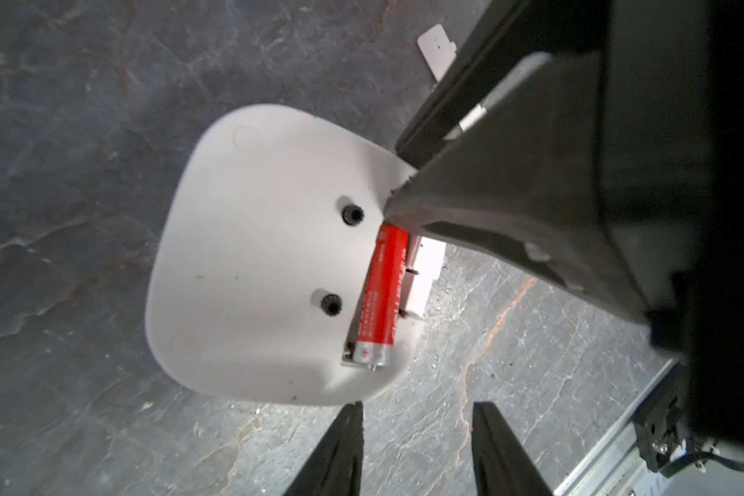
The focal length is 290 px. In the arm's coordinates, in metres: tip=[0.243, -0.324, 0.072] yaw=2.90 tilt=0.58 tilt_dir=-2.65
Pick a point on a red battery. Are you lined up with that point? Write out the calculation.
Red battery: pixel (379, 312)
Where the gripper would land: (389, 392)
Offset right in the picture ~ -0.005 m
Offset up in the picture ~ 0.031 m
Picture right, in the arm's axes = (cos(yaw), sin(yaw)) = (cos(2.90), sin(2.90)) = (-0.971, 0.239)
Picture up, in the arm's axes = (-sin(yaw), cos(yaw)) = (-0.239, -0.971)
Move = offset right * picture right + offset up * picture up = -0.005 * (-0.971, 0.239) + 0.031 * (-0.239, -0.971) = (-0.003, -0.031) m
Goal = tip + move = (0.243, -0.324) + (-0.003, -0.031) = (0.240, -0.355) m
Distance to move = sqrt((-0.003)**2 + (-0.031)**2) = 0.031 m
Lined up (within 0.02 m)? 0.031 >= 0.02, so no
